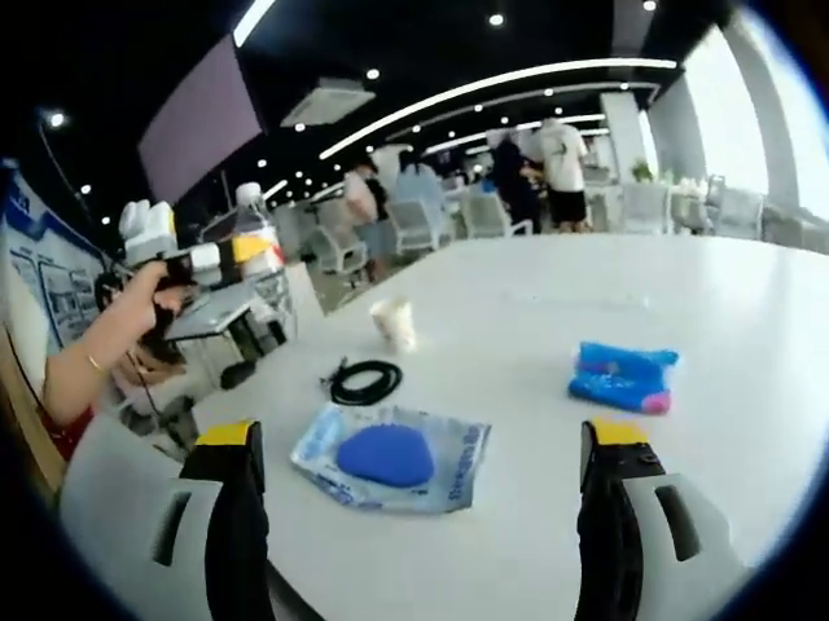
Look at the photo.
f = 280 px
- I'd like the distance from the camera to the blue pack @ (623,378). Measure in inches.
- 9.6 in
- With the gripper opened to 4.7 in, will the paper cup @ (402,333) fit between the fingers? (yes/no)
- yes
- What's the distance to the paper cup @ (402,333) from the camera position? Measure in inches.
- 17.6 in
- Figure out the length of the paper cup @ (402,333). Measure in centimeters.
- 9.4 cm
